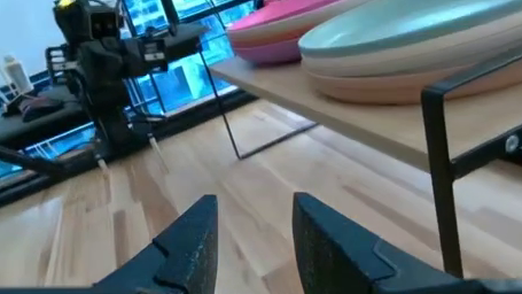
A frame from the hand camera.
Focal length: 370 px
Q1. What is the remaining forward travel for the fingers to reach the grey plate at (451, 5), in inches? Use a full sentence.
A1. Ignoring sideways offset, the grey plate at (451, 5) is ahead of the fingertips along the gripper's pointing direction by 9.4 in.

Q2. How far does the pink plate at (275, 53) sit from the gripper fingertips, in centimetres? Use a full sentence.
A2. The gap from the gripper tips to the pink plate at (275, 53) is around 29.9 cm.

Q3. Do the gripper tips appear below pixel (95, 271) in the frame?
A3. No.

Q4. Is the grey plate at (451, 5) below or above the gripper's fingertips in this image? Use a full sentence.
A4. The grey plate at (451, 5) appears above the gripper's fingertips in the image.

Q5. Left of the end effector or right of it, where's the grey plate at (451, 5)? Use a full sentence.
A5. Relative to the gripper, the grey plate at (451, 5) is on the right.

